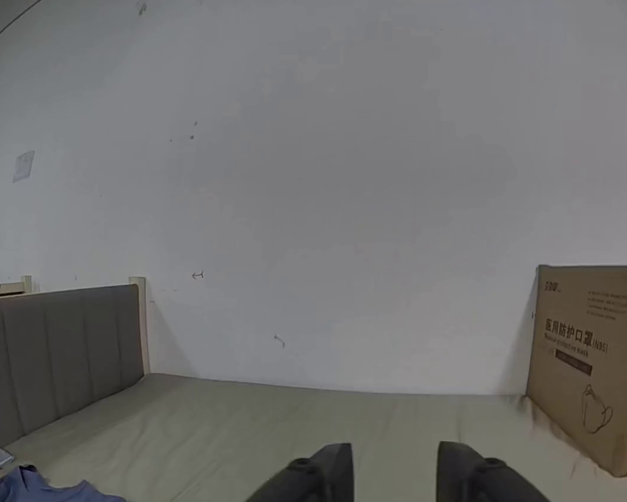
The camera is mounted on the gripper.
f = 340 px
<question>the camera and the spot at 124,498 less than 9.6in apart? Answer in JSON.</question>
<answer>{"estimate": false}</answer>
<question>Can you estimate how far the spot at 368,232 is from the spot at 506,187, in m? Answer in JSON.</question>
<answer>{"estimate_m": 0.526}</answer>
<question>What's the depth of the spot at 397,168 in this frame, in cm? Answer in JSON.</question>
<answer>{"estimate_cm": 112.8}</answer>
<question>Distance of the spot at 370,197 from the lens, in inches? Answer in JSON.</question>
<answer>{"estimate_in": 44.9}</answer>
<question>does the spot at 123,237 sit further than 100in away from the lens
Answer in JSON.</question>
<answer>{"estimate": false}</answer>
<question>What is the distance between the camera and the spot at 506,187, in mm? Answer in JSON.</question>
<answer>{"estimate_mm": 1047}</answer>
